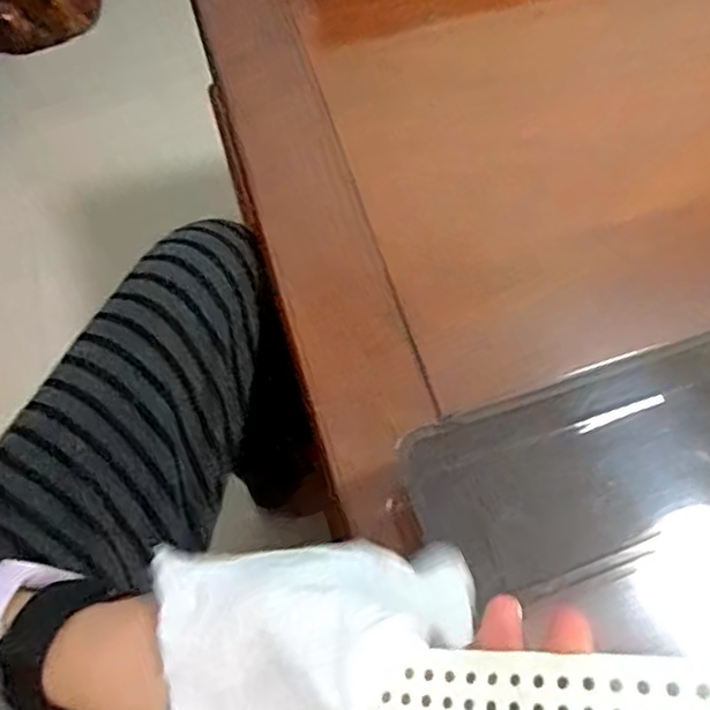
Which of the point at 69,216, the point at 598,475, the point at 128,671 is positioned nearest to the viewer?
the point at 128,671

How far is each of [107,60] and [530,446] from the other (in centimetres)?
115.6

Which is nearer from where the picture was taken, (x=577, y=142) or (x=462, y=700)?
(x=462, y=700)

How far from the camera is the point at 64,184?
1275mm

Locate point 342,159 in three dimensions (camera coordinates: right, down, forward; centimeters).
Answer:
(-1.1, -16.9, 64.2)

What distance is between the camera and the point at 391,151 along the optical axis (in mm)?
635

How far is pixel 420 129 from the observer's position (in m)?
0.627

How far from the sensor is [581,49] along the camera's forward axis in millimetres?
632

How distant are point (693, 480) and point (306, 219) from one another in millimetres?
375

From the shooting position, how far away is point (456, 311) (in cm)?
63.8

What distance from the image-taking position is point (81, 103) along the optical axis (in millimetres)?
1313

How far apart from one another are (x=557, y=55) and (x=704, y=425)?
1.116 ft

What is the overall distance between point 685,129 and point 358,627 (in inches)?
20.71

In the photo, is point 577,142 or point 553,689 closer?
point 553,689

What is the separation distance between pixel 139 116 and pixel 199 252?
84.4 centimetres

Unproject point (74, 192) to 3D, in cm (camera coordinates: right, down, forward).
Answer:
(-48.3, -28.2, 127.2)

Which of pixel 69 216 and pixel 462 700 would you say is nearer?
pixel 462 700

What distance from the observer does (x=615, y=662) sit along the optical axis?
0.756 feet

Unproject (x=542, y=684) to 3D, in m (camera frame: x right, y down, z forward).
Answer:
(0.059, 0.105, 0.240)

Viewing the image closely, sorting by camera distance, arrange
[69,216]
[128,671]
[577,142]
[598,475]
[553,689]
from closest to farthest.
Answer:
[553,689] < [128,671] < [598,475] < [577,142] < [69,216]

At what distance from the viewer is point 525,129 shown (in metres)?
0.608

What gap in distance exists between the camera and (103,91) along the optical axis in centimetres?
130.9

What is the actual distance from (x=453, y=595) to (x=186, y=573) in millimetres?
120
